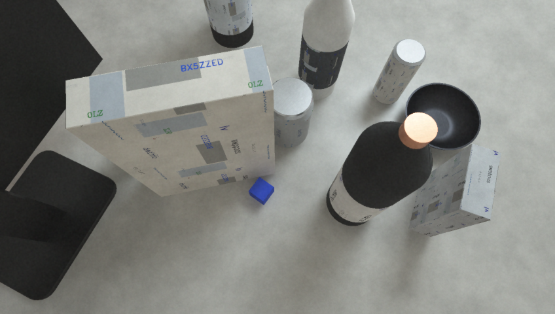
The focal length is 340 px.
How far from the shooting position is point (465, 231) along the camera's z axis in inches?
23.08

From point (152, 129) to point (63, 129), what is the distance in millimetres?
392

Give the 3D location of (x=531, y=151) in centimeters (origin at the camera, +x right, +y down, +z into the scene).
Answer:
(47.1, -1.0, 63.6)

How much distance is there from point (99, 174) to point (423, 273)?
0.582 metres

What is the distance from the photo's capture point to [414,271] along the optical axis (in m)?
0.564

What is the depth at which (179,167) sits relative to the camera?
1.611ft

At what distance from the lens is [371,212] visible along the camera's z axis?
471 millimetres

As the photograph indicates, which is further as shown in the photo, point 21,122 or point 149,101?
point 21,122

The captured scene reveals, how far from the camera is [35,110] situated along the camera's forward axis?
477 millimetres

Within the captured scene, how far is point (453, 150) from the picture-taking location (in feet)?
2.086

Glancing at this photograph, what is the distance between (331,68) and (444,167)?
23.8 centimetres

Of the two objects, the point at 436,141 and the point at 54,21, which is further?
the point at 436,141

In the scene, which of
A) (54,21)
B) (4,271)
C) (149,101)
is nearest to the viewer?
(149,101)

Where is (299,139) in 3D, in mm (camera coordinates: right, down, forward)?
(39, -32, 605)

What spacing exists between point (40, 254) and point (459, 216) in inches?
25.36

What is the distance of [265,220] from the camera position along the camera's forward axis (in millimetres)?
592

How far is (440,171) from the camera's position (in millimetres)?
533

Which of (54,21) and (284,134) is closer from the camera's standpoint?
(54,21)

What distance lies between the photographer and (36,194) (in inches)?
23.49

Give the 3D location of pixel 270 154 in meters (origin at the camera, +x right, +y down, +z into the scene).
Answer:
(-0.010, -0.004, 0.519)

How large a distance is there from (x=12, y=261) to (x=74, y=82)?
0.396 meters

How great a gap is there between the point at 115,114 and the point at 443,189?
439 mm

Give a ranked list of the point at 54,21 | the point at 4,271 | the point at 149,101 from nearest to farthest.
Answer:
the point at 149,101, the point at 54,21, the point at 4,271
